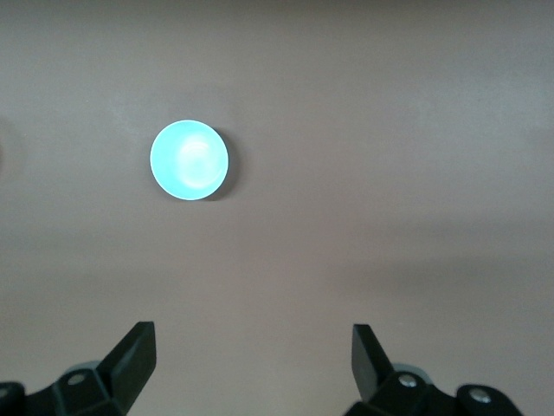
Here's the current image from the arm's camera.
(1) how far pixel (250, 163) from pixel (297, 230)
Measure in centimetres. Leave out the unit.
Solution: 13.5
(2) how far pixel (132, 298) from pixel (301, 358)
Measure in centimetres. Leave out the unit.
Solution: 31.4
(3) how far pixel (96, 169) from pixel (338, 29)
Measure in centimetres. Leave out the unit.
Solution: 45.0
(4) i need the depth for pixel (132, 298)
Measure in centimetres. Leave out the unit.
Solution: 58.5
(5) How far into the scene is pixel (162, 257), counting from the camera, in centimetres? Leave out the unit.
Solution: 57.2
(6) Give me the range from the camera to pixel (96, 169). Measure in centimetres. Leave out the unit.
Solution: 55.6
